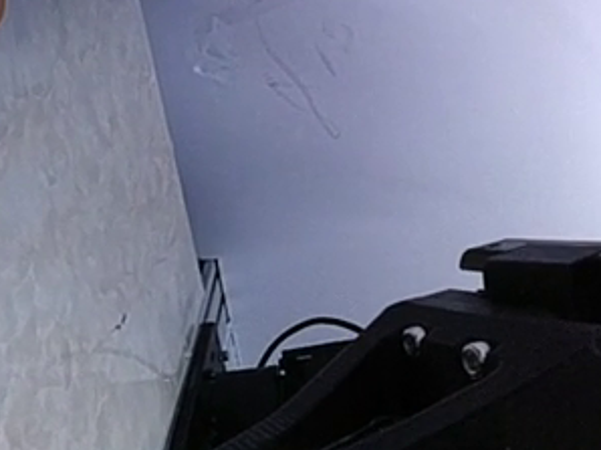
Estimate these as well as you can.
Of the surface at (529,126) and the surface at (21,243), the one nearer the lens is the surface at (21,243).
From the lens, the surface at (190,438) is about 18.6 inches away.
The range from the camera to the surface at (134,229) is 17.7 inches.
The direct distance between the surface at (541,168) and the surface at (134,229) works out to 17.8 inches.
